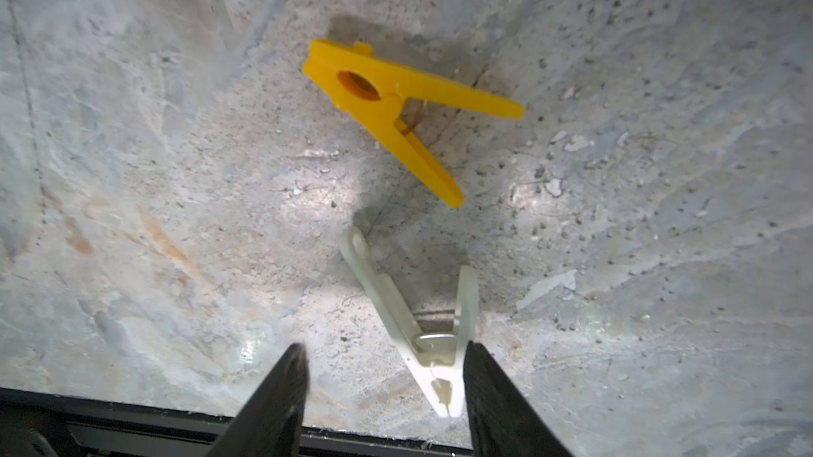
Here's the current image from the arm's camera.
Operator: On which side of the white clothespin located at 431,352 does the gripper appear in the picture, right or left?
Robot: left
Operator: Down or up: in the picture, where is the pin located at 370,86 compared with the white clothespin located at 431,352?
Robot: up
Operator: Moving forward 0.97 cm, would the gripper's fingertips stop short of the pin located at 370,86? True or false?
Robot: true
